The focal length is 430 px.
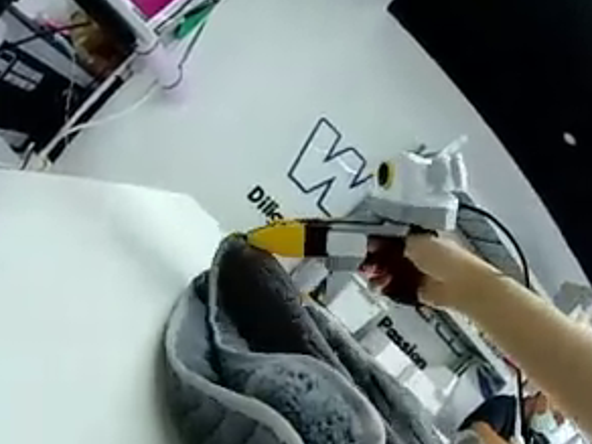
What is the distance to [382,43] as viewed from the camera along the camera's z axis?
2.771 m

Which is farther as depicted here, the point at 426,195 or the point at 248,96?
the point at 248,96

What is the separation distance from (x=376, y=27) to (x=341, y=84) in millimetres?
504

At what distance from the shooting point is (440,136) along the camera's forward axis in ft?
9.559

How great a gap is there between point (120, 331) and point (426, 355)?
10.295 feet

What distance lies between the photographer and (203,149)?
8.720 ft

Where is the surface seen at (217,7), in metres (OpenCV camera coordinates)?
(-0.525, -1.400, 2.473)

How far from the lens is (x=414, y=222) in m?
0.347

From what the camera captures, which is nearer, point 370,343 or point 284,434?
point 284,434

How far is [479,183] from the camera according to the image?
2963 millimetres

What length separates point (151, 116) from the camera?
2526 mm

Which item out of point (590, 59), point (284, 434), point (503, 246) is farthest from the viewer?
point (503, 246)

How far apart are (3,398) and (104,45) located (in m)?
2.552

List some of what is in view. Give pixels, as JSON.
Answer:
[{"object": "grey towel", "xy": [297, 394]}]

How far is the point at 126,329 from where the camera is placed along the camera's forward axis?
212 millimetres

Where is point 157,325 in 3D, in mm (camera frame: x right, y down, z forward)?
(-87, 60, 250)

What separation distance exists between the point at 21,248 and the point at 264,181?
260.9cm

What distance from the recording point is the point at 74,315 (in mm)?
178
